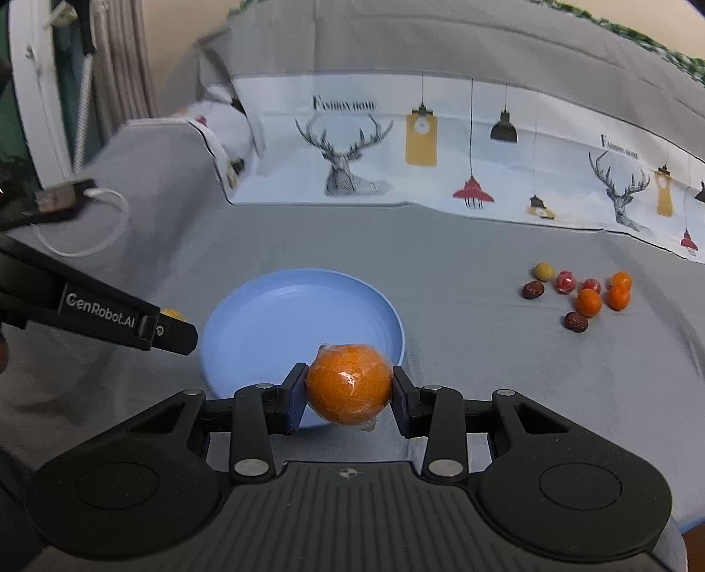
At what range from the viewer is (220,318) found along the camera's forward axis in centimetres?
33.4

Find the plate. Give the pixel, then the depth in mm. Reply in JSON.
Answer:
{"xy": [281, 325], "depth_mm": 350}

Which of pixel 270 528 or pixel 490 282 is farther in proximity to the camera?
pixel 490 282

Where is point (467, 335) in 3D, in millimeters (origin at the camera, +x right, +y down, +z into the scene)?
(127, 42, 340)

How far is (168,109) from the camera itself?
0.646 meters

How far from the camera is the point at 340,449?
0.253m

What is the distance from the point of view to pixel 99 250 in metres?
0.284

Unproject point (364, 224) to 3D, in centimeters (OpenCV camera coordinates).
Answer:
(2.3, -11.1, 50.4)

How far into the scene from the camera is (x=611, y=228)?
1.610 ft

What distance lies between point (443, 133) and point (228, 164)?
0.410m

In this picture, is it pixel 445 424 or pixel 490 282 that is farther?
pixel 490 282

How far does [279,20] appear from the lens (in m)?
0.503

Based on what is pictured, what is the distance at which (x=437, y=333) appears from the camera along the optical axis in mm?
344

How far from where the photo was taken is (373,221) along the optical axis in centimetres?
51.1

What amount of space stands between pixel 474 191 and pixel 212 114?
0.517 m

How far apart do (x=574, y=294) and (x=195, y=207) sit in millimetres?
581

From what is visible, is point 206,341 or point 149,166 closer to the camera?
point 206,341

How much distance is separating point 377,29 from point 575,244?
551 mm

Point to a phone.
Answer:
[61,197]
